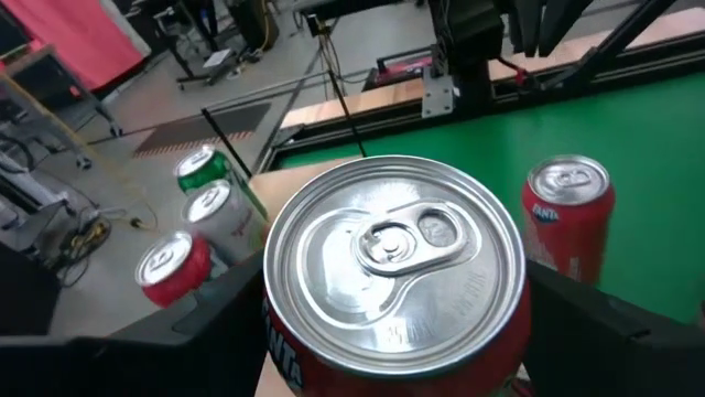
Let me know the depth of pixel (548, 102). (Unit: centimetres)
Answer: 52.5 centimetres
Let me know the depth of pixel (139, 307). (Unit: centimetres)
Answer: 183.8 centimetres
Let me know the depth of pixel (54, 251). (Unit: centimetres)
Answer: 250.1 centimetres
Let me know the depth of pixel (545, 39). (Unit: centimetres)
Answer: 15.5 centimetres
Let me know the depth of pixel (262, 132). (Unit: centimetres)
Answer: 267.7 centimetres
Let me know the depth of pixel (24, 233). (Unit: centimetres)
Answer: 261.9 centimetres
